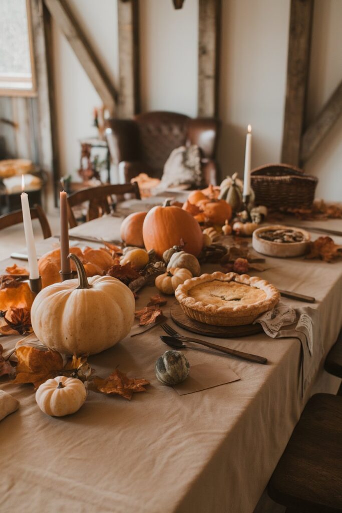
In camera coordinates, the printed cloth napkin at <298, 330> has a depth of 1.59 m.
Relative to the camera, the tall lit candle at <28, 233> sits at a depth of 1.57 m.
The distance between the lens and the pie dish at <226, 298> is 1.67 m.
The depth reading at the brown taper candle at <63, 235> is 1.60 m.
